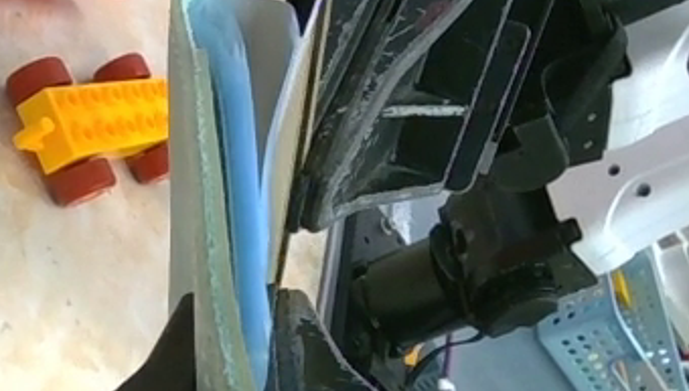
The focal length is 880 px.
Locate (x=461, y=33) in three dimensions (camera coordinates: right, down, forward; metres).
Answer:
(0.031, -0.044, 0.241)

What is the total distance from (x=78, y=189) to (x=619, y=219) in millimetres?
286

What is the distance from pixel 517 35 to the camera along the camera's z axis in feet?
0.809

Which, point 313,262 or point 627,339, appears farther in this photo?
point 627,339

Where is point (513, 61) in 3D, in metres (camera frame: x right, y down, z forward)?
(0.046, -0.037, 0.248)

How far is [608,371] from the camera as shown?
35.94 inches

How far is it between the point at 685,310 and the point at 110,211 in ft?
4.394

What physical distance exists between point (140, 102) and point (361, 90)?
235mm

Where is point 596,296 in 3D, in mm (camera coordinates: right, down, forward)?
(239, 97, 872)

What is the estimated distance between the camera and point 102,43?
0.456m

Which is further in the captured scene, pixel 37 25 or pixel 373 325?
pixel 373 325

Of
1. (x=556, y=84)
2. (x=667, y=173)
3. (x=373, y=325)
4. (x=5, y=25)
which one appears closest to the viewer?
(x=556, y=84)

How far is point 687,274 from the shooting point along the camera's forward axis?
4.933ft

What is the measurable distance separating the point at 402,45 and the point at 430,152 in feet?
0.167

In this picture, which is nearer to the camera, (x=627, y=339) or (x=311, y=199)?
(x=311, y=199)

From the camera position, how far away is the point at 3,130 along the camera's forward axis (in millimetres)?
361

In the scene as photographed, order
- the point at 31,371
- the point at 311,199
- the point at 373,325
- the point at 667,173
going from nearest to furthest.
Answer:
the point at 311,199, the point at 31,371, the point at 667,173, the point at 373,325

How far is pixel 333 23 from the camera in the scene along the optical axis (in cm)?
20.7

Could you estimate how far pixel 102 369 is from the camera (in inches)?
14.04

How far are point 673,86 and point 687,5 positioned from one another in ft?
0.111

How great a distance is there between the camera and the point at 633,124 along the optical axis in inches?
15.23

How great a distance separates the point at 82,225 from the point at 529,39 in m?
0.219

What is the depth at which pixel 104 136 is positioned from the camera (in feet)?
1.217
